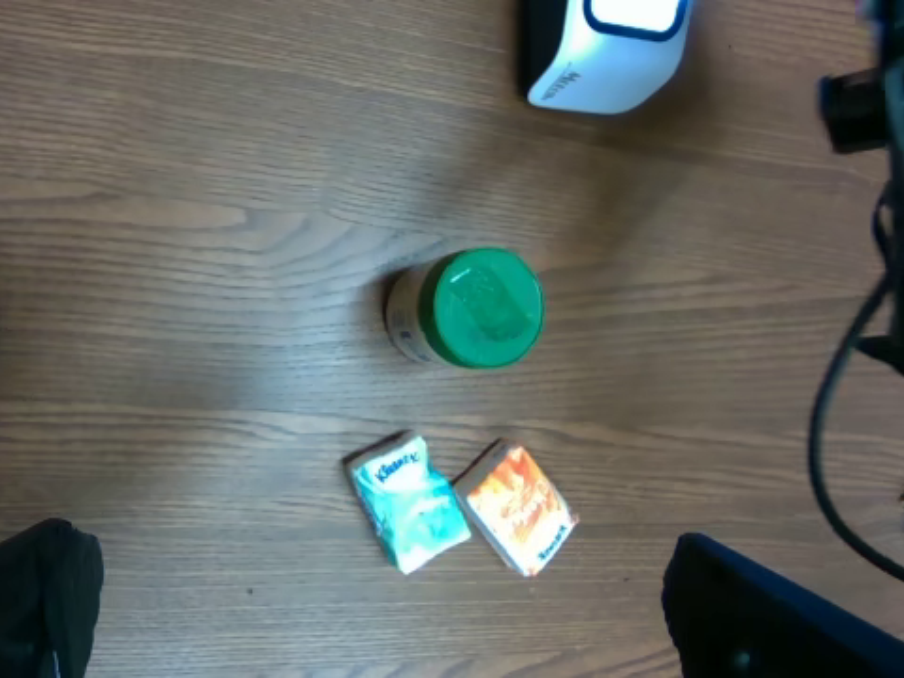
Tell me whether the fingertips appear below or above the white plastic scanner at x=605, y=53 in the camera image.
below
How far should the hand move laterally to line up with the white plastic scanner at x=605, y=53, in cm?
14 to the right
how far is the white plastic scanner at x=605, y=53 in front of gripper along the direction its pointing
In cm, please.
34
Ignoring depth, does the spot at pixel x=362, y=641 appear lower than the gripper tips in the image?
yes
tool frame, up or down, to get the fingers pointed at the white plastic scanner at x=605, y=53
up
